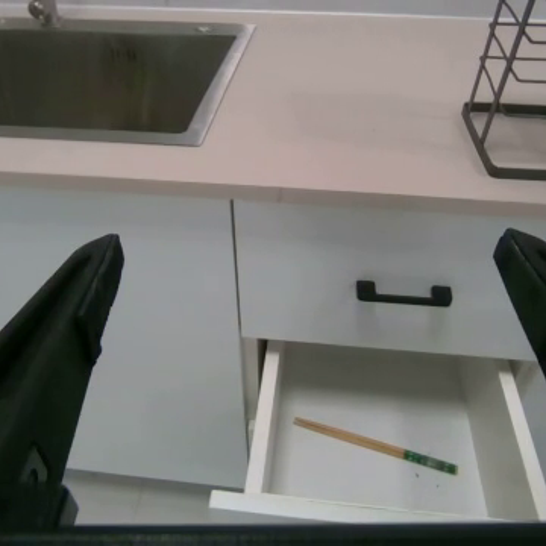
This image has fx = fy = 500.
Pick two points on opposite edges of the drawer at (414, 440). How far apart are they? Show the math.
Actual size ≈ 31.8 cm
Opposite edges: (255, 427), (535, 450)
Size in pixels = √((535 - 255)² + (450 - 427)²) = 281 px
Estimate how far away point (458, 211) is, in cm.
44.9
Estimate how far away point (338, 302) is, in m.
0.560
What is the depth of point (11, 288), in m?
0.597
